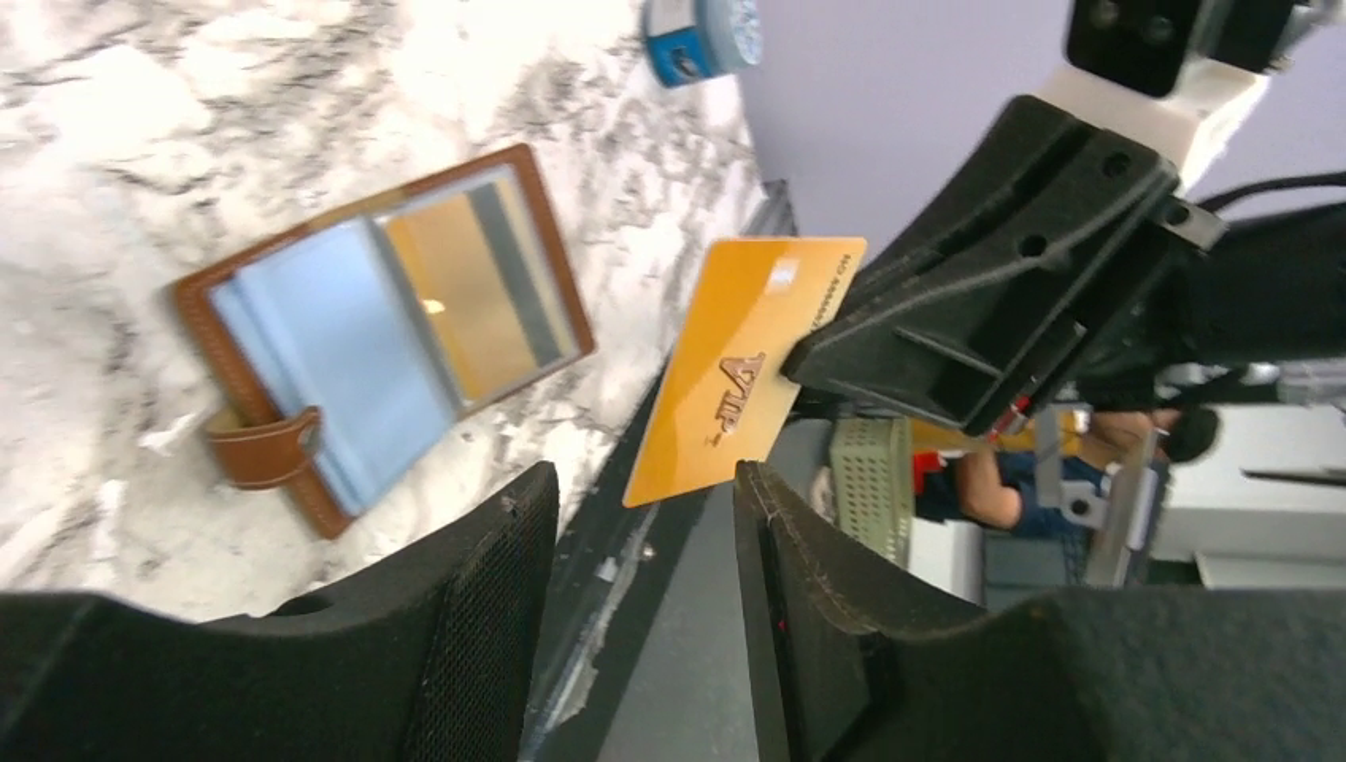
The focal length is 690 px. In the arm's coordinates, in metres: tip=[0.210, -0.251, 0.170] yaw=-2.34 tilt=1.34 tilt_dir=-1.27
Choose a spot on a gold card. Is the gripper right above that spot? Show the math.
Gold card: at (773, 284)
Going straight down, the gripper lands at: (225, 481)
Offset right in the image ~ 0.028 m
Offset up in the image ~ 0.048 m
Image right, in the arm's axes = (cos(yaw), sin(yaw)) = (cos(-2.34), sin(-2.34)) = (-0.696, -0.718)
Image up, in the arm's axes = (-sin(yaw), cos(yaw)) = (0.718, -0.696)
Move = offset right * image right + offset up * image up = 0.028 * (-0.696, -0.718) + 0.048 * (0.718, -0.696) = (0.015, -0.054) m
New position = tip + move = (0.210, -0.251) + (0.015, -0.054) = (0.225, -0.305) m
Length of the move = sqrt(0.015**2 + (-0.054)**2) = 0.056 m
Lined up (within 0.02 m)? 0.056 >= 0.02, so no
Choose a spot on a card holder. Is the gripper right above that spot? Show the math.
Card holder: at (389, 316)
Going straight down, the gripper lands at: (225, 481)
Offset right in the image ~ 0.056 m
Offset up in the image ~ 0.066 m
Image right, in the arm's axes = (cos(yaw), sin(yaw)) = (cos(-2.34), sin(-2.34)) = (-0.696, -0.718)
Image up, in the arm's axes = (-sin(yaw), cos(yaw)) = (0.718, -0.696)
Move = offset right * image right + offset up * image up = 0.056 * (-0.696, -0.718) + 0.066 * (0.718, -0.696) = (0.008, -0.086) m
New position = tip + move = (0.210, -0.251) + (0.008, -0.086) = (0.218, -0.337) m
Length of the move = sqrt(0.008**2 + (-0.086)**2) = 0.086 m
Lined up (within 0.02 m)? 0.086 >= 0.02, so no
